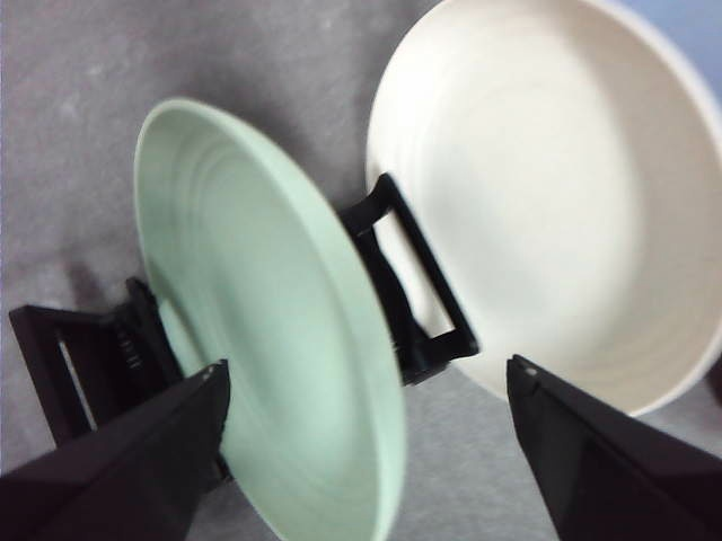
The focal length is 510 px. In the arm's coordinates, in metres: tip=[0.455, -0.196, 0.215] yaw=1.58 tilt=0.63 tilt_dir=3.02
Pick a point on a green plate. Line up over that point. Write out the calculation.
Green plate: at (262, 286)
Spot straight below the gripper: (363, 379)
Error right in the picture ≈ -0.040 m
Error up in the picture ≈ 0.045 m
Picture right, in the arm's axes = (cos(yaw), sin(yaw)) = (cos(1.58), sin(1.58)) = (-0.009, 1.000)
Picture up, in the arm's axes = (-sin(yaw), cos(yaw)) = (-1.000, -0.009)
Move = error right · picture right + error up · picture up = -0.040 · (-0.009, 1.000) + 0.045 · (-1.000, -0.009) = (-0.045, -0.040) m
Goal = tip + move = (0.455, -0.196) + (-0.045, -0.040) = (0.410, -0.236) m
Distance to move = √((-0.045)² + (-0.040)²) = 0.060 m
Lined up already (within 0.02 m)? 0.060 ≥ 0.02, so no
